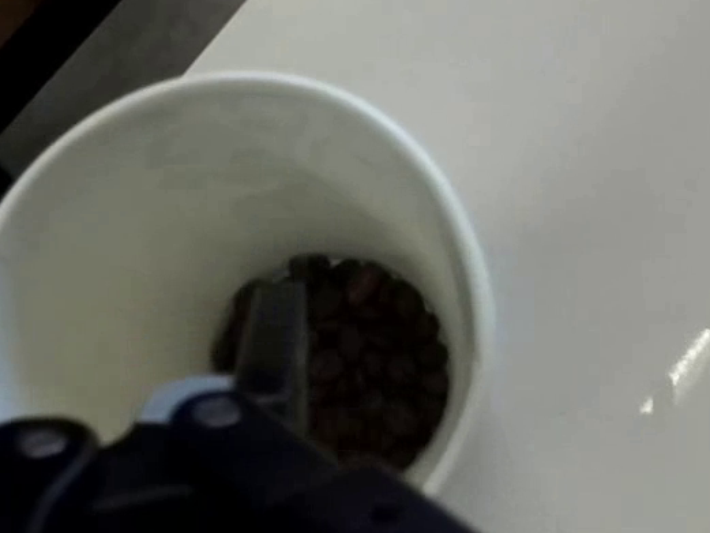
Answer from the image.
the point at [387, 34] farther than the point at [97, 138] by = 107mm.
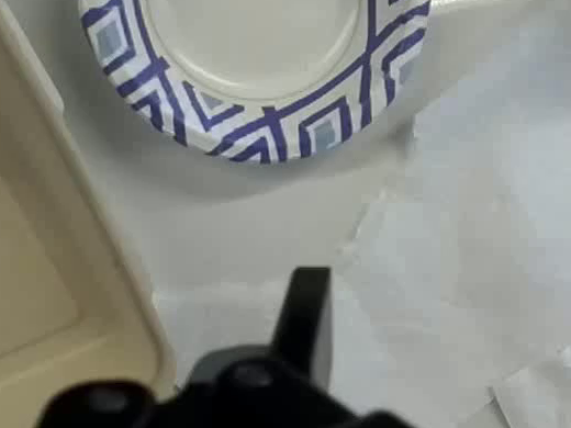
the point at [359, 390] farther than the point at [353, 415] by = 346mm.
